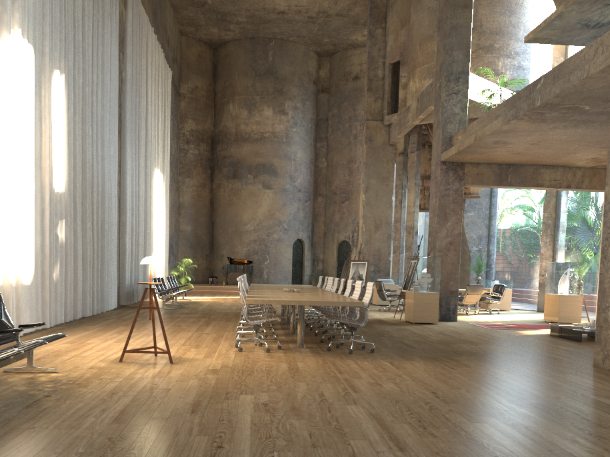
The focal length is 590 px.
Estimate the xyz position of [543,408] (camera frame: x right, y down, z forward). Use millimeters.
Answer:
(2128, 1601, 5087)

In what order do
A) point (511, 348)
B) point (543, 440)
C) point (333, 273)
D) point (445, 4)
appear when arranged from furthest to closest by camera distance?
1. point (333, 273)
2. point (445, 4)
3. point (511, 348)
4. point (543, 440)

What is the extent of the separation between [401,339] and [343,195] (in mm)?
18812

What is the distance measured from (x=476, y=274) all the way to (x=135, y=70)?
42.6 feet

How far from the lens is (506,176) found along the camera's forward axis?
14.6 m

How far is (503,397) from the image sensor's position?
552cm

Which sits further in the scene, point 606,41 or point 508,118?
point 508,118

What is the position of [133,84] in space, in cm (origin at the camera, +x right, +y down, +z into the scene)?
(-467, -388, 1665)

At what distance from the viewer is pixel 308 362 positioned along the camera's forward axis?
726cm

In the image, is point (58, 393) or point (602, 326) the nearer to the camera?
point (58, 393)

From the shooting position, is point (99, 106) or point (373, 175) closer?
point (99, 106)

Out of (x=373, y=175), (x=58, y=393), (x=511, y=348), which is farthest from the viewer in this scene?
(x=373, y=175)

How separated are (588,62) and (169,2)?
19.4 m

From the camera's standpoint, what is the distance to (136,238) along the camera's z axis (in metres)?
16.7

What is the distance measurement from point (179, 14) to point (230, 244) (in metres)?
9.89

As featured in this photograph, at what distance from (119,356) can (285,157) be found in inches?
835

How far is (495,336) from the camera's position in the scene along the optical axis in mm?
11156

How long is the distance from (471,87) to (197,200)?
50.9 feet

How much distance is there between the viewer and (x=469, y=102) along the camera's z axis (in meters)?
17.7

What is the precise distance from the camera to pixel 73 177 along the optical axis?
1126 cm

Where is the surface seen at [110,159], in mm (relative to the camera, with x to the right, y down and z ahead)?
(-4542, -1584, 13985)

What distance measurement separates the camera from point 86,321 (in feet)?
38.2

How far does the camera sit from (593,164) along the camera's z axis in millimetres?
14327
